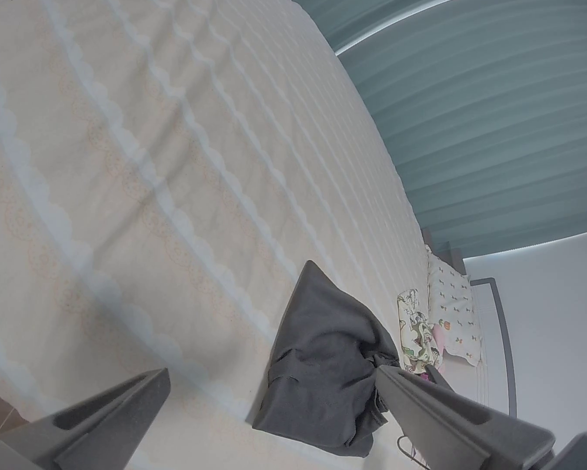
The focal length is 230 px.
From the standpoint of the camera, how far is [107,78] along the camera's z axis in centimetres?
13.5

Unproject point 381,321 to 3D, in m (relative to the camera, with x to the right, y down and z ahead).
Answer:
(0.198, 0.187, 0.463)

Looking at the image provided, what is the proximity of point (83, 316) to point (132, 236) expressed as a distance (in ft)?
0.202

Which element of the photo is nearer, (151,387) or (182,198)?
(151,387)

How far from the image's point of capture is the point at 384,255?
588 millimetres

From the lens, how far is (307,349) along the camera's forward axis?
212mm

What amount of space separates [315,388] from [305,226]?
0.201 meters

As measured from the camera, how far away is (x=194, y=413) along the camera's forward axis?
0.404 ft

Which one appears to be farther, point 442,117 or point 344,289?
point 442,117

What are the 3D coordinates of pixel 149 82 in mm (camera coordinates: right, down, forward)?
(-131, -150, 169)

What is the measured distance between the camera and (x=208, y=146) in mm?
210

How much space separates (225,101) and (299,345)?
28.9 cm

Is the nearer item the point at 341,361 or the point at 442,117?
the point at 341,361

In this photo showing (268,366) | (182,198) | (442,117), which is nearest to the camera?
(182,198)

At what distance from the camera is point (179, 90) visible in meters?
0.196

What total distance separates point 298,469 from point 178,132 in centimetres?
37.9

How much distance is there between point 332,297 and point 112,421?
0.858 feet

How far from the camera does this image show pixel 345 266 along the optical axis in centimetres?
37.8

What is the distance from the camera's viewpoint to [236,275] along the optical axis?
7.76 inches

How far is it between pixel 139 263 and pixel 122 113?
0.414ft

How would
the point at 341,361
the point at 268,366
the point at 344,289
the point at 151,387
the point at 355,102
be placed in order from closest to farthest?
the point at 151,387
the point at 268,366
the point at 341,361
the point at 344,289
the point at 355,102

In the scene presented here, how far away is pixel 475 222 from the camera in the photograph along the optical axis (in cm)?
151.5

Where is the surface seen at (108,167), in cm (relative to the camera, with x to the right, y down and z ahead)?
(-13.0, -5.2, 12.8)
